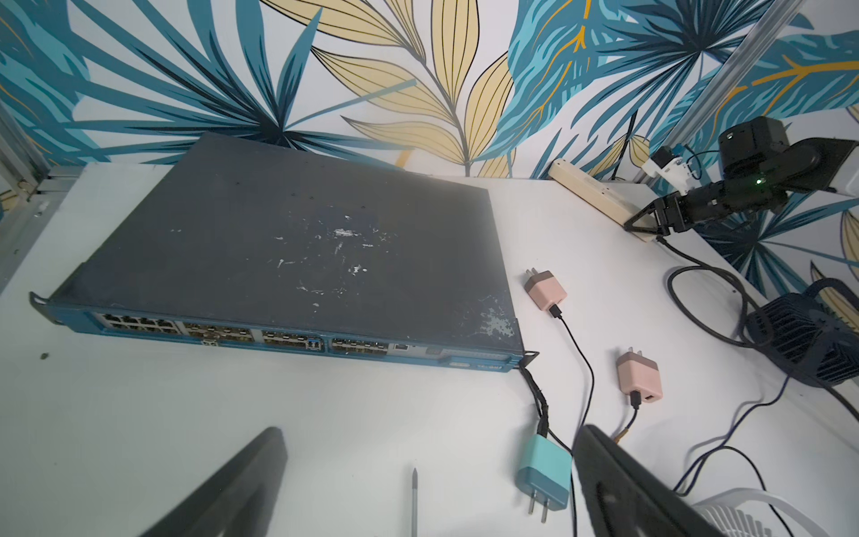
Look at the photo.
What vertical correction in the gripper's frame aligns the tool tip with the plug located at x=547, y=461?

Down 19.3 cm

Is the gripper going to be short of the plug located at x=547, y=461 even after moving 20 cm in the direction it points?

Nope

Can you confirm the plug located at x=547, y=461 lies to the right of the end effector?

Yep

